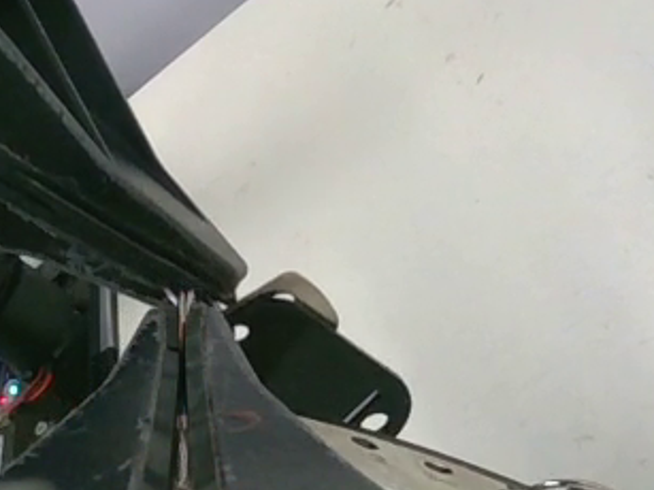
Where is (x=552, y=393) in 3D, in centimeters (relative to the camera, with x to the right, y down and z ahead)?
(8.5, 5.7, 37.4)

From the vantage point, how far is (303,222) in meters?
0.540

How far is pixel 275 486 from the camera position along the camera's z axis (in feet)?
0.257

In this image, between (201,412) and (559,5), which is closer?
(201,412)

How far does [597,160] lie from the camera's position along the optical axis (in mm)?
434

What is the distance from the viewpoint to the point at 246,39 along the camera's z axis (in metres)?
0.726

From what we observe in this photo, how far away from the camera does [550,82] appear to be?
1.583 ft

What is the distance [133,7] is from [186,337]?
72.1cm

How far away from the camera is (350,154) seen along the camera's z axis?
55.1cm

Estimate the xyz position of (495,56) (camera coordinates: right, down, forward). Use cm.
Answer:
(9.0, -10.4, 52.2)

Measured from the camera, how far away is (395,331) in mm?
443

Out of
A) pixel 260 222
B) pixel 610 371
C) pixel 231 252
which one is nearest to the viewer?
pixel 231 252

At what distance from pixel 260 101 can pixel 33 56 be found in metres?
0.499

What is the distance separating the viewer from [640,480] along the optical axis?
33.5 cm

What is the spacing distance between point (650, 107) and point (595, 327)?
114mm

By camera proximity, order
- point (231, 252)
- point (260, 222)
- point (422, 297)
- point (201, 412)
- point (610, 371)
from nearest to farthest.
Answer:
1. point (201, 412)
2. point (231, 252)
3. point (610, 371)
4. point (422, 297)
5. point (260, 222)

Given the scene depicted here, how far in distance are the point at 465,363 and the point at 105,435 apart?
1.085ft

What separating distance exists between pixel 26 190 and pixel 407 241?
342 mm

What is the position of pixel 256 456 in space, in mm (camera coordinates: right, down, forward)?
(-7, 20, 86)

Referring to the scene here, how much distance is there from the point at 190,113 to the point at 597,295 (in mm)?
403

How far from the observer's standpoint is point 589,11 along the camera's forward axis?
497mm

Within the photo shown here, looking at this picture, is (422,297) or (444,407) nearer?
(444,407)

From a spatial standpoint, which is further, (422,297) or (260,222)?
(260,222)
